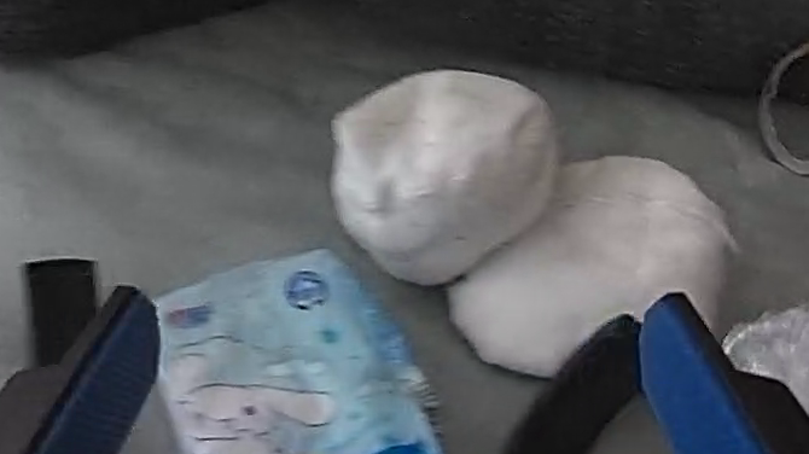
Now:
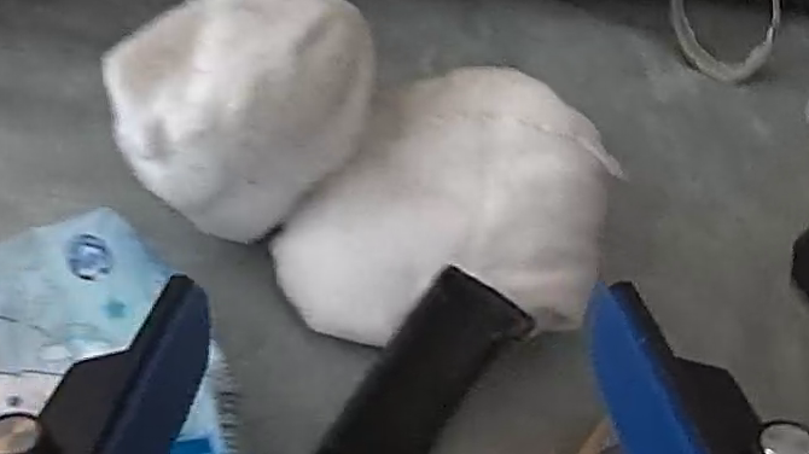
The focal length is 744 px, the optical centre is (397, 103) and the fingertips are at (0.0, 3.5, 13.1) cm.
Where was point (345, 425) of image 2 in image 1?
[520, 439]
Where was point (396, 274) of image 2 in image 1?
[565, 320]
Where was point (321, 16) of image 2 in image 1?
[527, 108]
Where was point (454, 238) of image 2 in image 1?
[614, 294]
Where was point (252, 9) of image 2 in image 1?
[470, 95]
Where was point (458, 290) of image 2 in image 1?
[626, 335]
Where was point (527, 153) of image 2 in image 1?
[673, 230]
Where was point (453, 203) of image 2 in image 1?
[613, 266]
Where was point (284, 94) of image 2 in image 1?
[499, 170]
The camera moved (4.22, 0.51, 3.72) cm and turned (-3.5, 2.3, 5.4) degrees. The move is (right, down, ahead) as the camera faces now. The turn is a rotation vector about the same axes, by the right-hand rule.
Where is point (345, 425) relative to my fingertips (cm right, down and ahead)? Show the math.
Same point in image 1: (520, 439)
Lens distortion: too large to triangulate
Depth by eye ≈ 13.4 cm
Right of the camera ≈ -1.0 cm
Down from the camera ≈ 6.2 cm
From the fingertips = (right, down, depth) − fingertips = (-1.0, 6.2, 13.4) − (0.0, 3.5, 13.1) = (-1.0, 2.7, 0.3) cm
Between the fingers? no
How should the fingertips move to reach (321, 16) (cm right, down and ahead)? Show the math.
Same point in image 1: (527, 108)
Lens distortion: small
With the camera's turn undone = (527, 108) rotated by (3.5, -2.3, -5.4) degrees = (494, 52)
Parallax in x = 494 − 321 = 173 px
Pixels from centre = 494 − 397 = 97 px
Depth = (focal length × move right − pixels from centre × move ahead) / parallax = (744 × 4.22 − 97 × 3.72) / 173 = (3139.68 − 360.84) / 173 = 2778.84 / 173 = 16.1 cm
Right of the camera = (x − centre x) × depth / focal length = (321 − 397) × 16.1 / 744 = -1.6 cm
Down from the camera = (y − centre y) × depth / focal length = (16 − 103) × 16.1 / 744 = -1.9 cm
From the fingertips = (right, down, depth) − fingertips = (-1.6, -1.9, 16.1) − (0.0, 3.5, 13.1) = (-1.6, -5.4, 3.0) cm
Between the fingers? no
